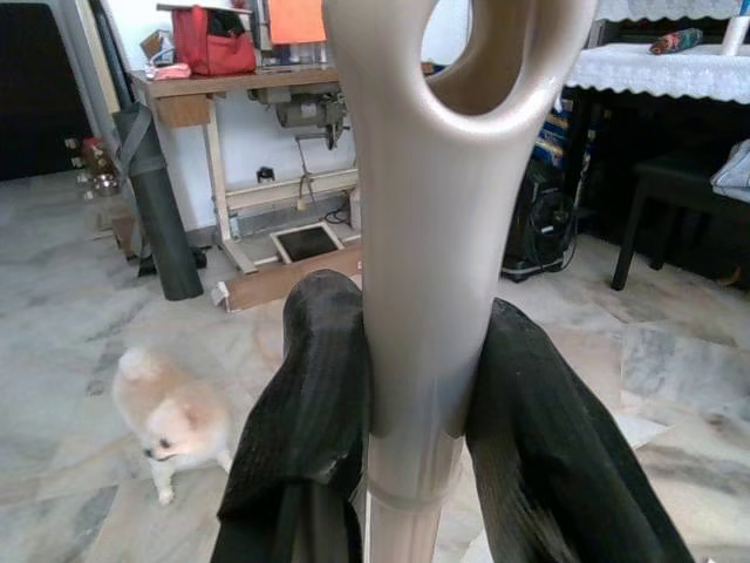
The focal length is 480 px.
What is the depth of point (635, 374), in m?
1.29
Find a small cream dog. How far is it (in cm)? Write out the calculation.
Position in the image: (178, 416)
Edges: (135, 432), (217, 395)
Span in the image = sqrt((217 - 135)^2 + (432 - 395)^2) = 90 px
True span: about 16.9 cm
Distance = focal length * true span / span in the image = 480 * 16.9 / 90 = 90.1 cm
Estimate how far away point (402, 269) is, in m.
0.07
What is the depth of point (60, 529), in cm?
92.0
